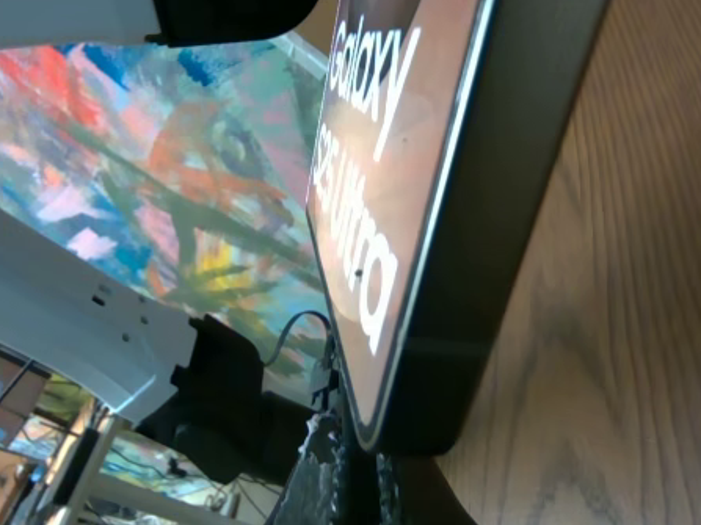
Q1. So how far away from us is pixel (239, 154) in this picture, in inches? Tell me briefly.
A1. I'd estimate 38.0in.

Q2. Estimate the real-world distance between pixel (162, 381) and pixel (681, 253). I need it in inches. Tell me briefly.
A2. That's roughly 11.9in.

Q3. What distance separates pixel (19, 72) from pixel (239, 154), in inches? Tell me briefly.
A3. Best guess: 16.5in.

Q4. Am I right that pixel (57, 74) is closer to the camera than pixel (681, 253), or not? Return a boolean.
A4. false

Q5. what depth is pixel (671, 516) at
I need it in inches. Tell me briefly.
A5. The depth is 8.2in.

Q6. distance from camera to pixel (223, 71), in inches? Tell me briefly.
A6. 32.9in from the camera.

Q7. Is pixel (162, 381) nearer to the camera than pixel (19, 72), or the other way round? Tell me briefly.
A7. Pixel (162, 381) is nearer.

